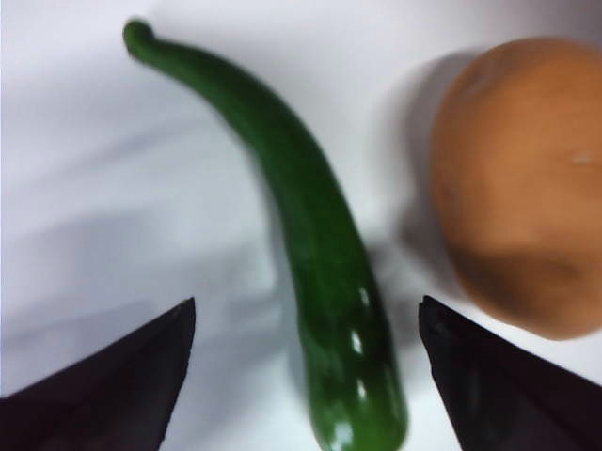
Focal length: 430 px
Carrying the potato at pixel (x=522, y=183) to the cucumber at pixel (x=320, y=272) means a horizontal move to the left in the frame.
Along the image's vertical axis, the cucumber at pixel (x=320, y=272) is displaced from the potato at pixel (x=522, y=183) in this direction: down.
